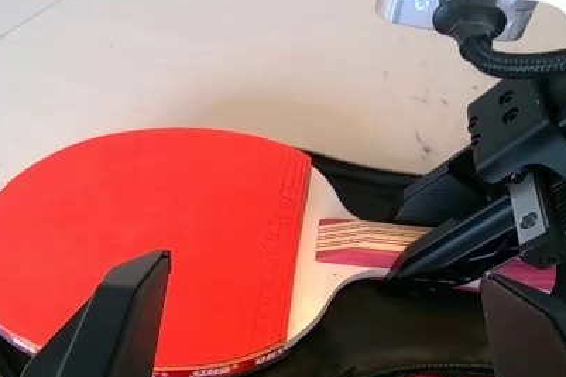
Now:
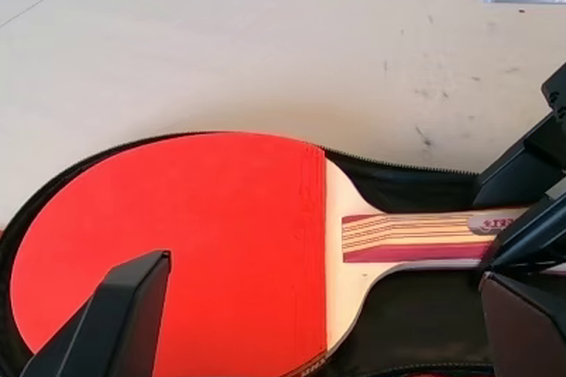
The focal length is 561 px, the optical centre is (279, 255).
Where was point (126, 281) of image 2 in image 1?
on the gripper
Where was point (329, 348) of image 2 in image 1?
moved
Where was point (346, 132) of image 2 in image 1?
[346, 138]
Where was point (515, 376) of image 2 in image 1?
on the gripper
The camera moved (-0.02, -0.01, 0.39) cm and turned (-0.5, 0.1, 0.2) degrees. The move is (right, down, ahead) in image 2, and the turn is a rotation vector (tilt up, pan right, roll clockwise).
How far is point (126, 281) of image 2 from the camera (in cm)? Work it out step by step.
In image 1: it moves with the camera, so can't triangulate
Estimated depth: about 10.6 cm
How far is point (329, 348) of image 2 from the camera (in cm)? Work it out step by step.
In image 1: it moved, so can't triangulate
Estimated depth: about 22.2 cm
